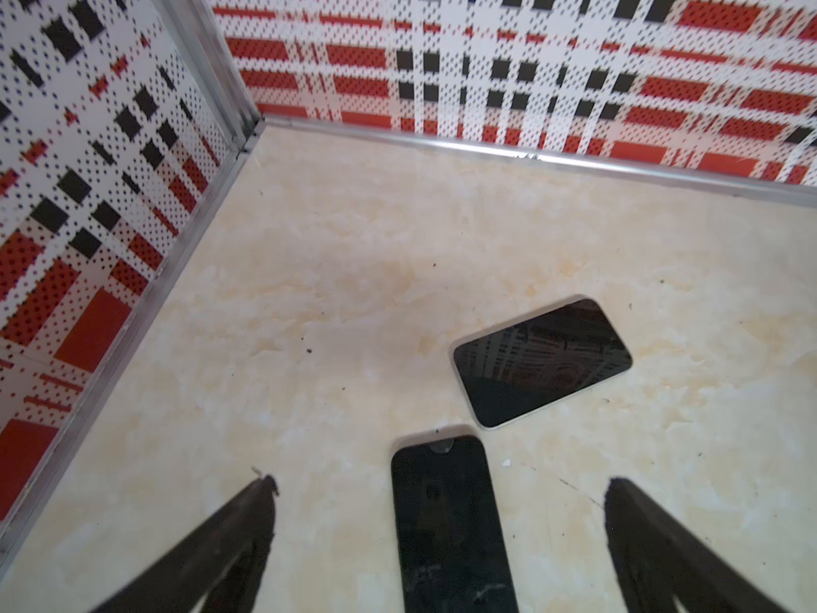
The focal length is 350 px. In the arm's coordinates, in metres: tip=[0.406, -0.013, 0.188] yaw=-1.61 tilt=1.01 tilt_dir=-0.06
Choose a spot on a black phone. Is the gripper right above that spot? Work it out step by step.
Black phone: at (446, 524)
Going straight down, the gripper lands at: (428, 516)
Error right in the picture ≈ 0.013 m
Error up in the picture ≈ -0.005 m
Picture right, in the arm's axes = (cos(yaw), sin(yaw)) = (cos(-1.61), sin(-1.61)) = (-0.039, -0.999)
Picture up, in the arm's axes = (-sin(yaw), cos(yaw)) = (0.999, -0.039)
Move = error right × picture right + error up × picture up = 0.013 × (-0.039, -0.999) + (-0.005) × (0.999, -0.039) = (-0.006, -0.013) m
Goal = tip + move = (0.406, -0.013) + (-0.006, -0.013) = (0.400, -0.026) m
Length of the move = √((-0.006)² + (-0.013)²) = 0.014 m
Lined up (within 0.02 m)? 0.014 < 0.02, so yes
